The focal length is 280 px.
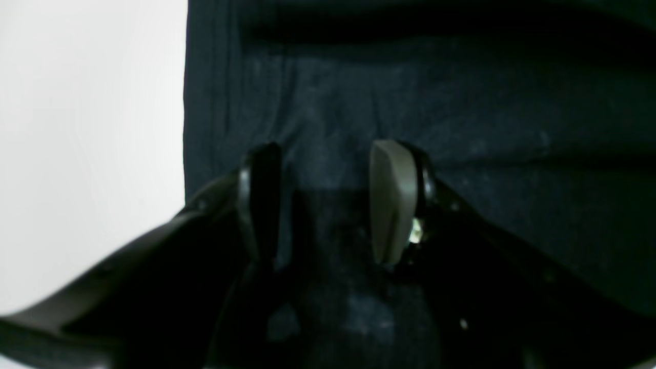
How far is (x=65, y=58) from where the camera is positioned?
0.124 metres

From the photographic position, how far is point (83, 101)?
122 mm

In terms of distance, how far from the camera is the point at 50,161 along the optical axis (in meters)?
0.122

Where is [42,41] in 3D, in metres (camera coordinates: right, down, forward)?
(-0.136, -0.068, 0.126)

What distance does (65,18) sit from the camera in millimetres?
125

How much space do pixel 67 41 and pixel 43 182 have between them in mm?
65

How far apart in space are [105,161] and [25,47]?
2.87 inches

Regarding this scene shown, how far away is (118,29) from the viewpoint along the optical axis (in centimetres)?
12.2

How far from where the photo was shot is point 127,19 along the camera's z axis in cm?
12.2

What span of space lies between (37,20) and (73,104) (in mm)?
49

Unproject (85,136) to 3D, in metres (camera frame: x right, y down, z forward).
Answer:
(-0.109, -0.023, 0.121)

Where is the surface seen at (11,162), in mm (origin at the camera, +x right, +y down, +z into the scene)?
(-148, -12, 124)

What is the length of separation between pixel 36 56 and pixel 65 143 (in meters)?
0.046

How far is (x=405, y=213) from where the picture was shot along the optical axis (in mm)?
78

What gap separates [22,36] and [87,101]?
5.2 cm

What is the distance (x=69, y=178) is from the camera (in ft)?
0.394

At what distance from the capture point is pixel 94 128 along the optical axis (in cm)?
12.0

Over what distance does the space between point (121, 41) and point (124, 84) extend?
0.020 metres
